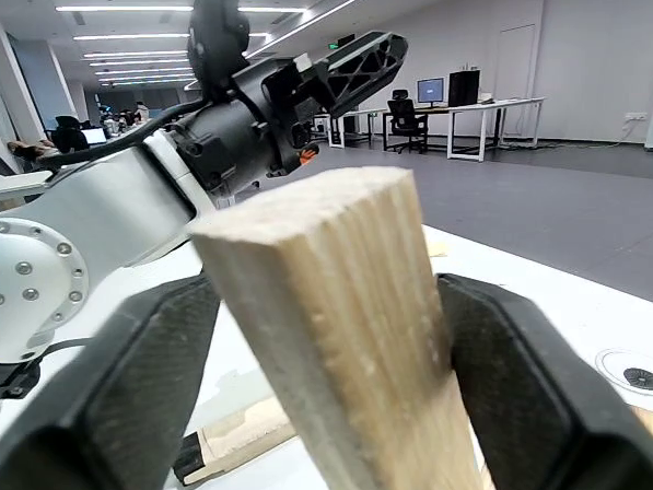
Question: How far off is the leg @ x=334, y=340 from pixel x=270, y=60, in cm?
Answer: 17.9

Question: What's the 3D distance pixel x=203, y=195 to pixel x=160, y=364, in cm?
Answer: 14.2

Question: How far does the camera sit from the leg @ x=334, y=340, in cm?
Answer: 5.7

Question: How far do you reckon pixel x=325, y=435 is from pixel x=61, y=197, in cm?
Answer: 17.8

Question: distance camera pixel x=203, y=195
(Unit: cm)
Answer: 19.1

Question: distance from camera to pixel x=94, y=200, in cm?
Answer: 17.3

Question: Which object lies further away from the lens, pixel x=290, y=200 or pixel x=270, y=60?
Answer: pixel x=270, y=60

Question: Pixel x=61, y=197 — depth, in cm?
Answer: 17.0

